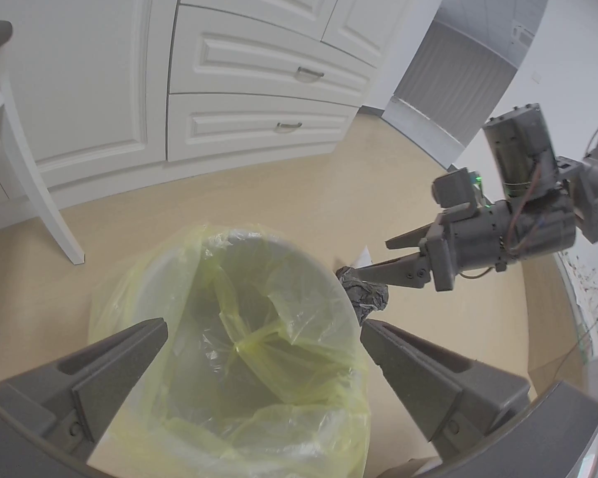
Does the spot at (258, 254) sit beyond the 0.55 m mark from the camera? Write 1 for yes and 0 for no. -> 0
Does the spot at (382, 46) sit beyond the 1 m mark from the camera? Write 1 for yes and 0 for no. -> 0
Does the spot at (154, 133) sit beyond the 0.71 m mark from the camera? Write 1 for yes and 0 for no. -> 0
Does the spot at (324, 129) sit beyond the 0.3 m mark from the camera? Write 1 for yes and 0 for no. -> 1
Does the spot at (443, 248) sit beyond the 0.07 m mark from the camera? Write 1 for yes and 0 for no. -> 1
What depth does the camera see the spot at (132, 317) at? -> 133 mm
